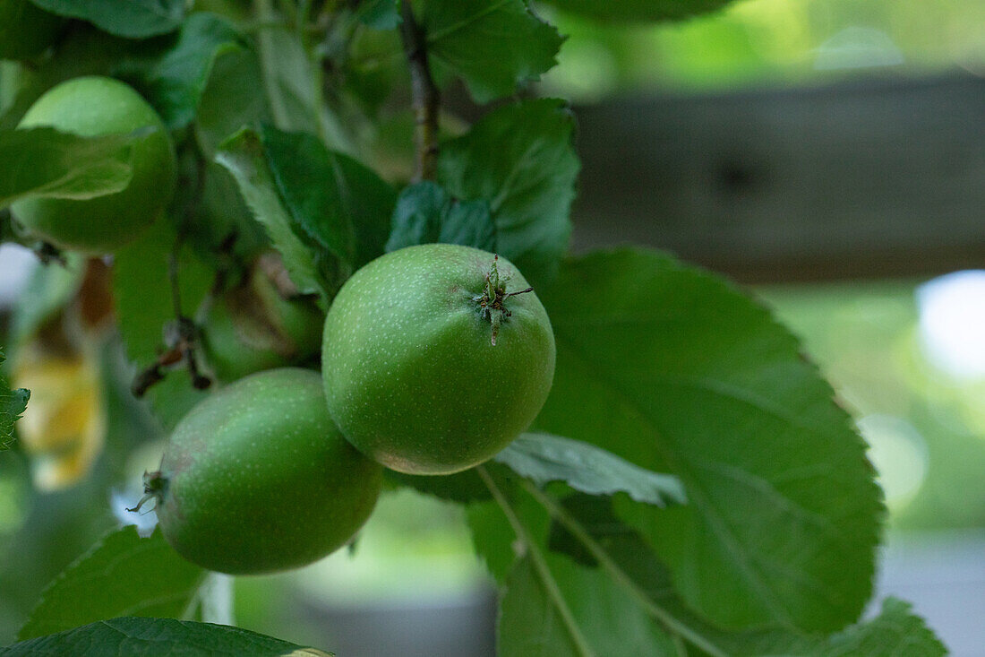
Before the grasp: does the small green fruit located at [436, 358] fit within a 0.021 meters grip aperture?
No
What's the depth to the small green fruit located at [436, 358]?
24.9 centimeters
